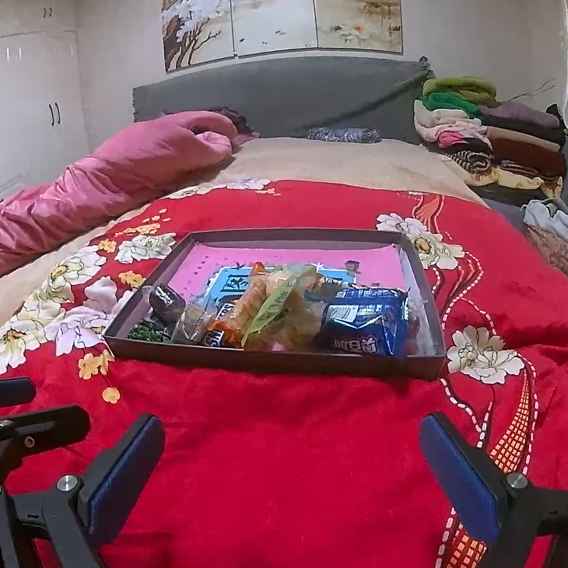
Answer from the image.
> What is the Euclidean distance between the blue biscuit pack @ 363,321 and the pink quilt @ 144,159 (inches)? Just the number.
31.4
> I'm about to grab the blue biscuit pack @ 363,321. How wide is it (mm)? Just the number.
63
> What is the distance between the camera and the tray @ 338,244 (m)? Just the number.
0.402
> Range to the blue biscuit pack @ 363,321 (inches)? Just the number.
8.5
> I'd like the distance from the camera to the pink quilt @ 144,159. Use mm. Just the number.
690
